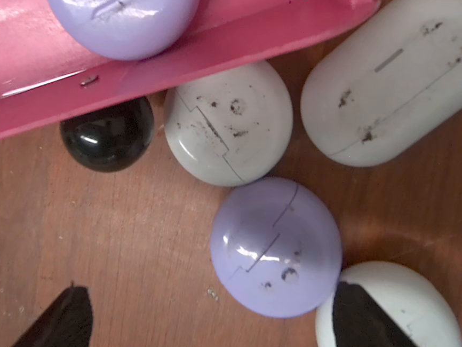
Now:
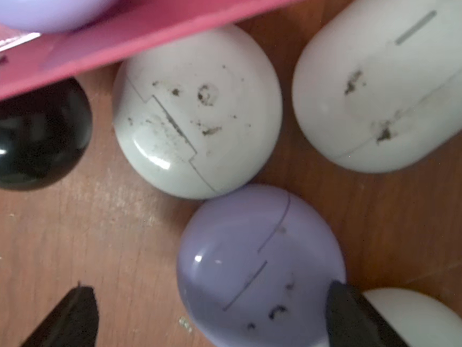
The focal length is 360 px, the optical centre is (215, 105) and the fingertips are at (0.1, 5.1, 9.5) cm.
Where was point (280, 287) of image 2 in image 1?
[290, 253]
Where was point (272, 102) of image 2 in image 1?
[286, 114]
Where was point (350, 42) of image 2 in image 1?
[342, 70]
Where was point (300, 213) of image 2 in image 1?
[306, 198]
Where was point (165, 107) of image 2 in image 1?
[205, 115]
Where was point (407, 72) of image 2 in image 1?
[383, 92]
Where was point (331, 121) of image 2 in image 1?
[328, 127]
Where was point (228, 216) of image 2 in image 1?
[250, 200]
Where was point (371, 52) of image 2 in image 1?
[357, 77]
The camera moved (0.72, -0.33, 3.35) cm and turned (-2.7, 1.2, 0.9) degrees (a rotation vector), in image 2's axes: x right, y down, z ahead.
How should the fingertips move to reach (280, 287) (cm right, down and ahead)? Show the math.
Same point in image 1: (290, 253)
Lens distortion: small
With the camera's turn undone = (290, 253) rotated by (2.7, -1.2, -0.9) degrees = (283, 232)
Disparity in y = 232 − 287 = -55 px
Pixels from centre = 232 − 105 = 127 px
Depth = (focal length × move down − pixels from centre × move ahead) / disparity = (360 × (-0.33) − 127 × 3.35) / (-55) = (-118.8 − 425.45) / (-55) = -544.25 / (-55) = 9.9 cm
Right of the camera ≈ 1.8 cm
Down from the camera ≈ 4.7 cm
From the fingertips = (right, down, depth) − fingertips = (1.8, 4.7, 9.9) − (0.1, 5.1, 9.5) = (1.7, -0.4, 0.4) cm
Between the fingers? maybe
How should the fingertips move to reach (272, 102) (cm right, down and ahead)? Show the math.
Same point in image 1: (286, 114)
Lens distortion: small
With the camera's turn undone = (286, 114) rotated by (2.7, -1.2, -0.9) degrees = (278, 96)
Disparity in x = 278 − 272 = 6 px, too small to triangulate
Depth by eye ≈ 9.4 cm
Right of the camera = (x − centre x) × depth / focal length = (272 − 215) × 9.4 / 360 = 1.5 cm
Down from the camera = (y − centre y) × depth / focal length = (102 − 105) × 9.4 / 360 = -0.1 cm
From the fingertips = (right, down, depth) − fingertips = (1.5, -0.1, 9.4) − (0.1, 5.1, 9.5) = (1.4, -5.2, -0.1) cm
Between the fingers? no
